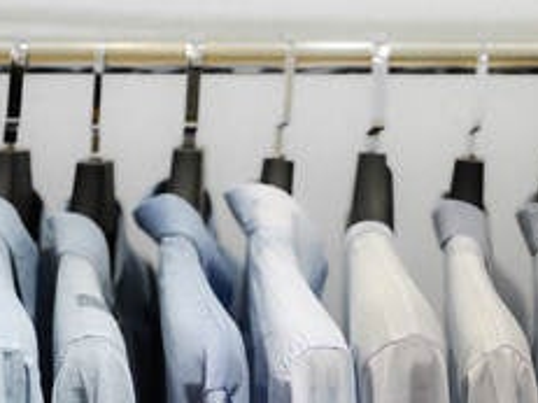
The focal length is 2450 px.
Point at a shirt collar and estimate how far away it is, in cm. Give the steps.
Pixel: (280, 224)
Endpoints: (234, 187), (324, 266)
Span in the image = √((324 - 234)² + (266 - 187)²) = 120 px
Real span ≈ 8.1 cm
Distance = focal length · real span / span in the image = 2450 · 8.1 / 120 = 165.4 cm
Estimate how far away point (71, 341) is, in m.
1.499
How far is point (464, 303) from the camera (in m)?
1.571
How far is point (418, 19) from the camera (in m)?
1.992
